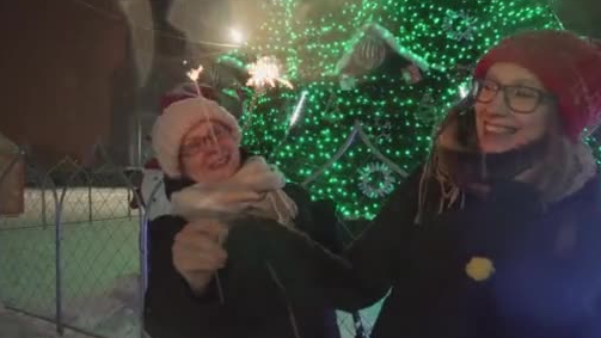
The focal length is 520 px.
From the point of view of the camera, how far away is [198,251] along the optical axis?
1.33 meters

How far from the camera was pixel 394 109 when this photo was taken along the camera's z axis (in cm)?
634

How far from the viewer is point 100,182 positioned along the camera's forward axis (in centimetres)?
1224

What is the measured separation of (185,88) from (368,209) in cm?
416

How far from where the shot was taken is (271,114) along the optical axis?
758cm

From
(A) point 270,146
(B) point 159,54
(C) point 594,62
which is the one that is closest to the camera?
(C) point 594,62

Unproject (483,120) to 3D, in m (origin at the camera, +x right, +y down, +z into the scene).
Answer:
(0.41, -0.11, 1.18)

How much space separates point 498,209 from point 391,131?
5.35 m

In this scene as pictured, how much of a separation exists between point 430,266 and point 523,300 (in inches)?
8.2

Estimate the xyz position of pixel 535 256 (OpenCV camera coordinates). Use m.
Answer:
(0.47, 0.17, 1.04)

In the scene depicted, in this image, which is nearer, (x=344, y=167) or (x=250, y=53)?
(x=344, y=167)

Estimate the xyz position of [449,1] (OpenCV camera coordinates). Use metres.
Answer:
(1.77, -1.98, 6.22)

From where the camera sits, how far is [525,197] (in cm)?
106

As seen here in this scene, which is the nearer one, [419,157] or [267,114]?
[419,157]

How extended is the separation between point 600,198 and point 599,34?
21.3 metres

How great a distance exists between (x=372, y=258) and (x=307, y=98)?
5491 millimetres

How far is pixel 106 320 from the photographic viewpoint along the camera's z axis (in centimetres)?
434

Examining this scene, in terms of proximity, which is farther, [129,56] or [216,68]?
[129,56]

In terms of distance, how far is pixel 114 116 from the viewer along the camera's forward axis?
26305 mm

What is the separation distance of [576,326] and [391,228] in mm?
488

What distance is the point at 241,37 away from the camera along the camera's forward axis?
8.82 meters

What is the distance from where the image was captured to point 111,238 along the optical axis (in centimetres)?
883

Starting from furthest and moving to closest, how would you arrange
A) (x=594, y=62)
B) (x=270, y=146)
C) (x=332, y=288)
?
(x=270, y=146) → (x=332, y=288) → (x=594, y=62)
